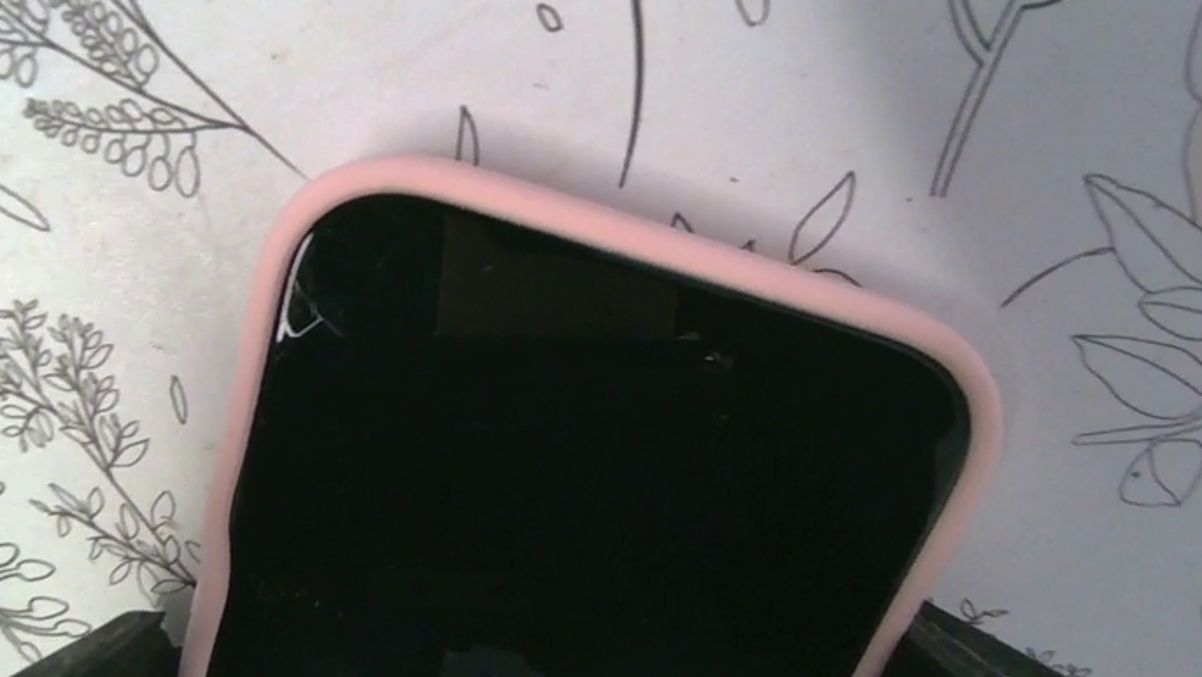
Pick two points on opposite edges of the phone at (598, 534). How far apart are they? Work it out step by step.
Real size ~ 8.1 cm
Opposite edges: (219, 458), (920, 600)
Apparent size = sqrt((920 - 219)**2 + (600 - 458)**2) = 715 px
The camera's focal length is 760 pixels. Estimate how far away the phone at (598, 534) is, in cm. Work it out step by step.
Depth = focal length * real size / apparent size = 760 * 8.1 / 715 = 8.6 cm
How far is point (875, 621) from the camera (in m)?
0.085
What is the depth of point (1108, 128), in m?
0.076
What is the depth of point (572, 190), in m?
0.079
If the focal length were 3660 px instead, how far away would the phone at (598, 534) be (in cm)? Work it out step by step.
Depth = focal length * real size / apparent size = 3660 * 8.1 / 715 = 41.5 cm
